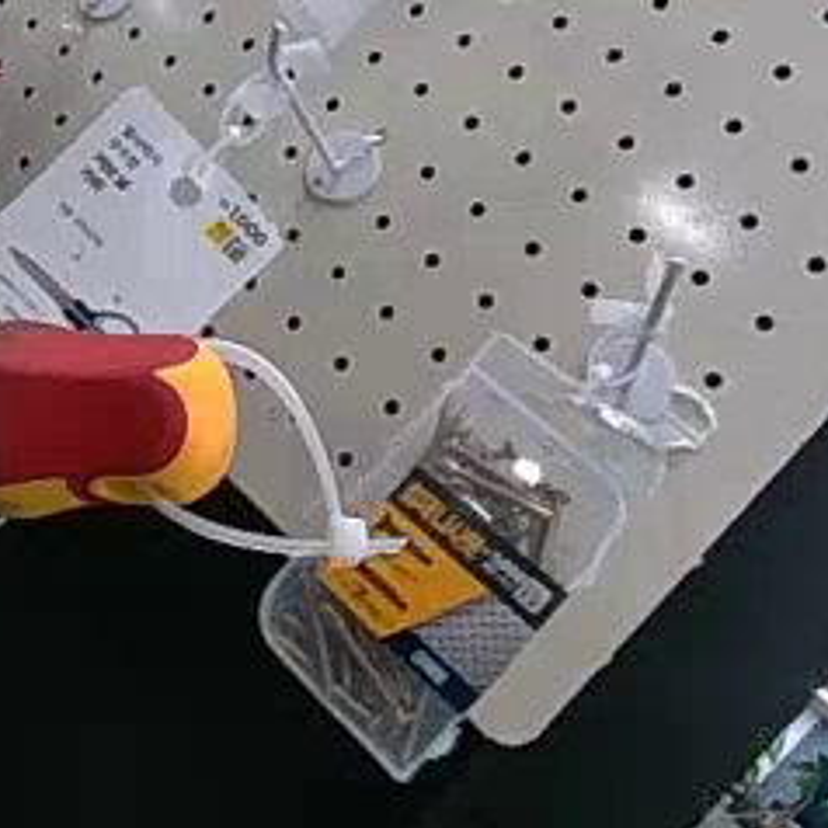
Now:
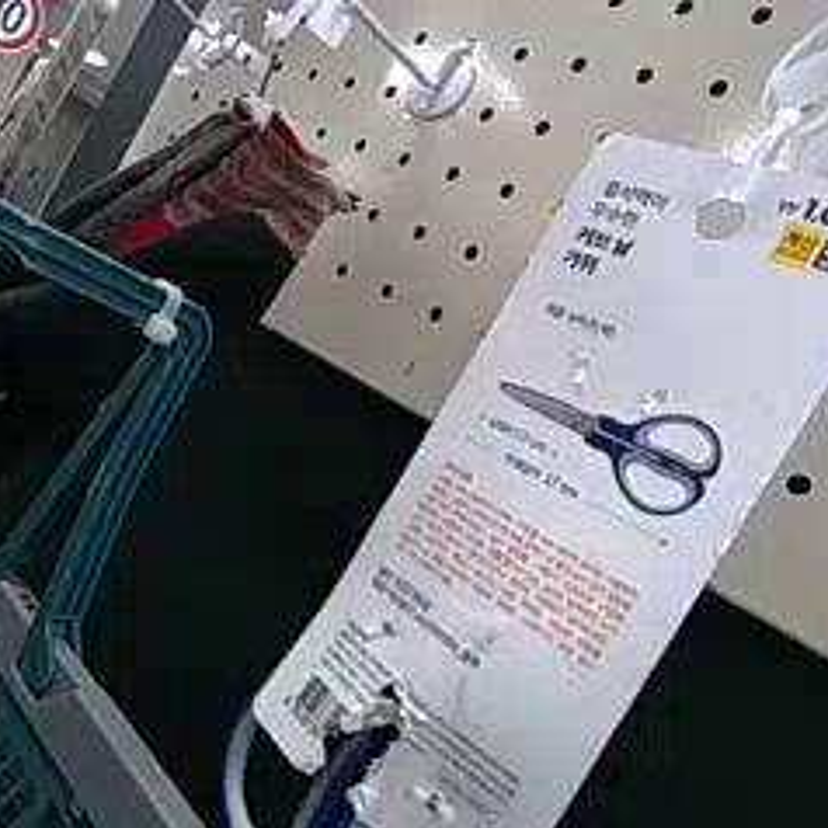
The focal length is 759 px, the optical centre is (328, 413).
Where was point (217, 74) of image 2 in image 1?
out of view
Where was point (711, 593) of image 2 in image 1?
hidden
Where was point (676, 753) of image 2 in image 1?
[145, 541]
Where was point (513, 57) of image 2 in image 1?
out of view
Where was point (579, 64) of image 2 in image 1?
[210, 16]
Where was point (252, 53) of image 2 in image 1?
out of view
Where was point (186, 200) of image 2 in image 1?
out of view
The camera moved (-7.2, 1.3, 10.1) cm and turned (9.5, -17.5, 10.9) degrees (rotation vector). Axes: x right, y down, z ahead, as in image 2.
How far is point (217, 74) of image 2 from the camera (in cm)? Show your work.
Same point in image 1: out of view, so can't triangulate
Depth ≈ 44.3 cm
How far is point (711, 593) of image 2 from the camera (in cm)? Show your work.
Same point in image 1: hidden, so can't triangulate
Depth ≈ 24.3 cm
